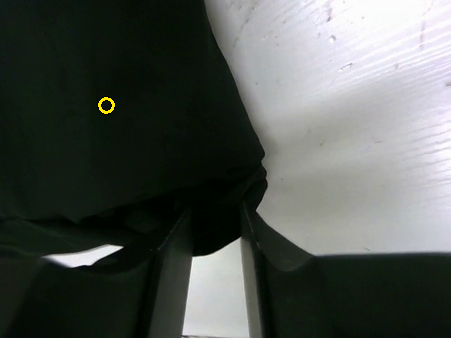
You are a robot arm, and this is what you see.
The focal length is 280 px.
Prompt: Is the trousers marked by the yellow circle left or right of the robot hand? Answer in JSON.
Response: {"value": "left"}

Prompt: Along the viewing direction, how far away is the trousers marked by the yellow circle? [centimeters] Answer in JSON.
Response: {"value_cm": 18.2}

